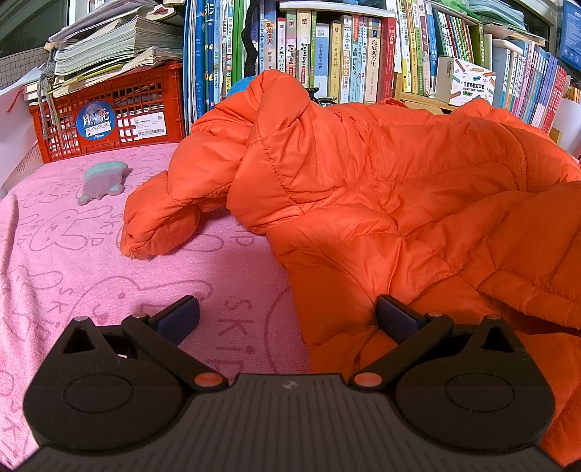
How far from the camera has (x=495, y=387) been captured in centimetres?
4.3

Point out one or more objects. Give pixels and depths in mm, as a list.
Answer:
- red crate (109, 116): 370 mm
- pink towel (73, 254): 180 mm
- small grey-teal plush (104, 180): 267 mm
- orange puffer jacket (381, 203): 184 mm

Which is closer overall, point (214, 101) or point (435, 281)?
point (435, 281)

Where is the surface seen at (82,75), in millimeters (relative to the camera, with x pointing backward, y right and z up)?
(-264, -314, 241)

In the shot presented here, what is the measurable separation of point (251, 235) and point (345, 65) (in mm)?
375

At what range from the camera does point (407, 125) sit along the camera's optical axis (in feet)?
0.70

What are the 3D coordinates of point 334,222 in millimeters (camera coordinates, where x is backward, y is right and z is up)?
(-150, 25, 7)

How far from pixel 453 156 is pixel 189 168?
0.20 meters

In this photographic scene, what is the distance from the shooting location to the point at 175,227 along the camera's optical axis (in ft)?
0.50

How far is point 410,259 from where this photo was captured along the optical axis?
0.14m

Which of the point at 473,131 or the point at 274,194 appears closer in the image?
the point at 274,194

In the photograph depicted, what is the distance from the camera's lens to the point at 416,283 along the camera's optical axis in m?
0.13

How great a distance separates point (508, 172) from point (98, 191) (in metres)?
0.42

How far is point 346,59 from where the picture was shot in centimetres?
39.4

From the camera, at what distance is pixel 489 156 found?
18.2 centimetres

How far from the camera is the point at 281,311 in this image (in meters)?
0.15

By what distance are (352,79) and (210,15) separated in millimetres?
266

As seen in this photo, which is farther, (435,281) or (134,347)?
(435,281)
